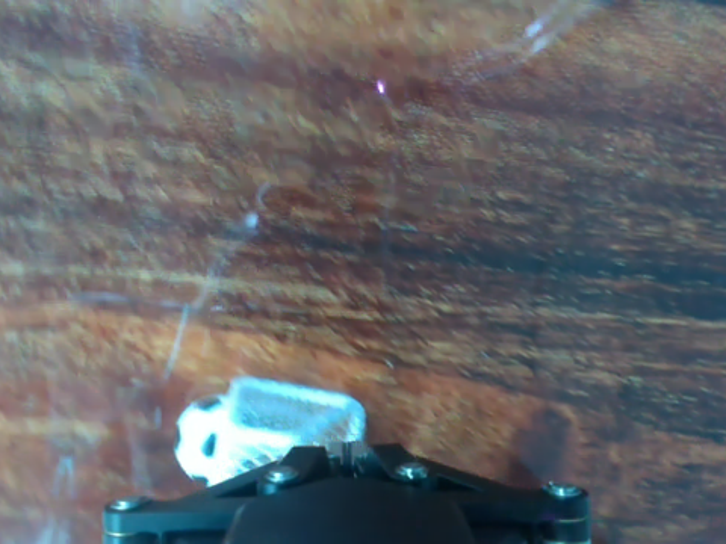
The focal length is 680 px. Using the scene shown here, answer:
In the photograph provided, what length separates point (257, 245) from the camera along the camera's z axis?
30.2 centimetres

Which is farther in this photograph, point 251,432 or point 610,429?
point 610,429

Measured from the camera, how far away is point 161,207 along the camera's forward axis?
0.29 metres

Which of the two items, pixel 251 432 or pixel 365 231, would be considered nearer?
pixel 251 432

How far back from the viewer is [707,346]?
0.34 m

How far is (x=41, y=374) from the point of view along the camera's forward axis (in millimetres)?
294

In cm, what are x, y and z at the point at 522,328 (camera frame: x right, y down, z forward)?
(7.5, 2.7, 32.2)

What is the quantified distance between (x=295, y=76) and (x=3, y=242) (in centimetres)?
14.2

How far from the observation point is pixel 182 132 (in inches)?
11.51

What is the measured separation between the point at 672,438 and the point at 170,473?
0.24 metres

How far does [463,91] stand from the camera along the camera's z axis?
30.7 cm

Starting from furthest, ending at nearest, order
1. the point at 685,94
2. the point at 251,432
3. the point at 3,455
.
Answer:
the point at 685,94, the point at 3,455, the point at 251,432

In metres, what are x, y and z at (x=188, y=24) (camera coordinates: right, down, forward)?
(-0.074, -0.104, 0.288)

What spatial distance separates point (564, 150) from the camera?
0.32 m

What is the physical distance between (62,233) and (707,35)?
0.30 meters

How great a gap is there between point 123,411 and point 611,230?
237 millimetres

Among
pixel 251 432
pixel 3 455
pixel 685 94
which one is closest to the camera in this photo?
pixel 251 432

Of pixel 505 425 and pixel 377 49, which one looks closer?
pixel 377 49

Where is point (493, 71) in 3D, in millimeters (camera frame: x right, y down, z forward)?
(59, -90, 308)

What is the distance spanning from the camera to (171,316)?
0.982ft

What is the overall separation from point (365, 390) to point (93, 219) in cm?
14.1

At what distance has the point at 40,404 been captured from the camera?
295 millimetres

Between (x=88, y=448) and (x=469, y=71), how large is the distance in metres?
0.24
